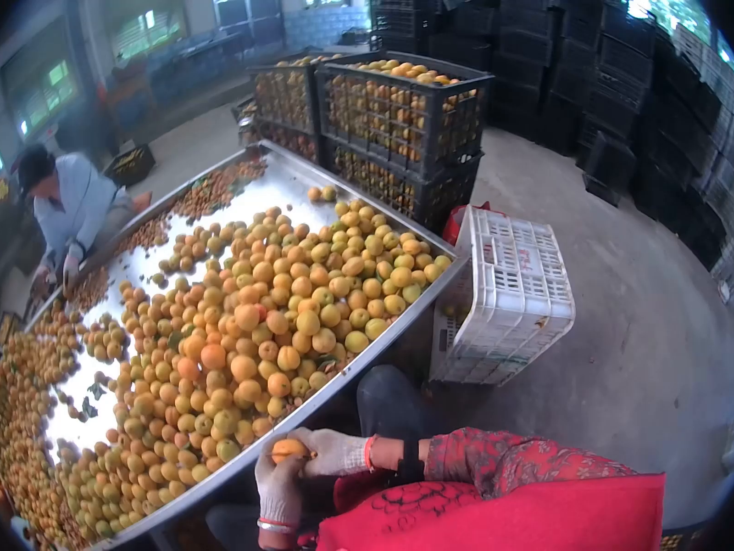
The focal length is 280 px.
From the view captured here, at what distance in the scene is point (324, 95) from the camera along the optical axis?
776mm

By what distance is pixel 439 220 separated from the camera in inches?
37.60

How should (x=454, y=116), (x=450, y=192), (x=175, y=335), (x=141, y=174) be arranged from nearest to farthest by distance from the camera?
(x=175, y=335)
(x=454, y=116)
(x=450, y=192)
(x=141, y=174)

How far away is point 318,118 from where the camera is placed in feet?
2.84

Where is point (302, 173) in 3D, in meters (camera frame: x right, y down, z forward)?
(-0.244, -0.387, 1.006)

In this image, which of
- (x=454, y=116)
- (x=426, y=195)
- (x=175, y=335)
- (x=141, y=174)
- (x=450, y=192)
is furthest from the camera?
(x=141, y=174)

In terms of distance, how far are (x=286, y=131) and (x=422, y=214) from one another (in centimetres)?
69.3

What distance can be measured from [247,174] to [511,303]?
103.1 centimetres

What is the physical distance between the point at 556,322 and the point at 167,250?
3.878 feet

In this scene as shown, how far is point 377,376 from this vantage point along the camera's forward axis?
1.712 feet

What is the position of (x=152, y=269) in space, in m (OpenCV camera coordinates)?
(-0.713, -0.018, 0.741)

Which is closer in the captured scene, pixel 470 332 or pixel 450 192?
pixel 470 332

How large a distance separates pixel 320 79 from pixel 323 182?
363mm

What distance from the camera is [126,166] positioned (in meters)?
1.59

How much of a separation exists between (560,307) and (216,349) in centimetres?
76.7

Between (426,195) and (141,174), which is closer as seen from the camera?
(426,195)

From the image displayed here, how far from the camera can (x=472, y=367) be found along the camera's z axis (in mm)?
815

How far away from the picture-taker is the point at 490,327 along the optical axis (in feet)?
1.99

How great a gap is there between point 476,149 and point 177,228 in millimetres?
1102

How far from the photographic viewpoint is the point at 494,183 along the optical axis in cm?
167.5

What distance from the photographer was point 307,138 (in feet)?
3.28

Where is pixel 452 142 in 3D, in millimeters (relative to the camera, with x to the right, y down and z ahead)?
(243, -375, 711)

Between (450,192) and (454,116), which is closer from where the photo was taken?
(454,116)
